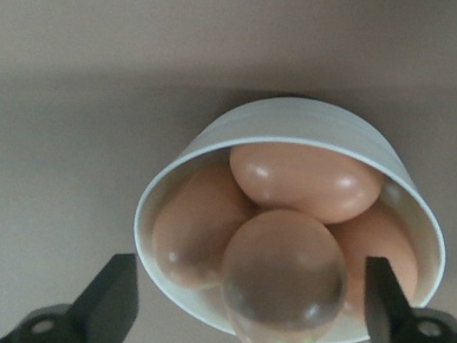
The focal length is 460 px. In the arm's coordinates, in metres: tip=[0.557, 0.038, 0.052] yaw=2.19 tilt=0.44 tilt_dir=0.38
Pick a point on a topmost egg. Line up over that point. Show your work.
Topmost egg: at (282, 276)
Spot straight below the gripper: (255, 273)
Error right in the picture ≈ 0.011 m
Error up in the picture ≈ 0.019 m
Picture right, in the arm's axes = (cos(yaw), sin(yaw)) = (cos(2.19), sin(2.19)) = (-0.580, 0.814)
Picture up, in the arm's axes = (-sin(yaw), cos(yaw)) = (-0.814, -0.580)
Move = error right × picture right + error up × picture up = 0.011 × (-0.580, 0.814) + 0.019 × (-0.814, -0.580) = (-0.022, -0.002) m
Target = tip + move = (0.557, 0.038) + (-0.022, -0.002) = (0.535, 0.036) m
Distance to move = √((-0.022)² + (-0.002)²) = 0.022 m
Lined up before moving (within 0.02 m)? 0.022 ≥ 0.02, so no
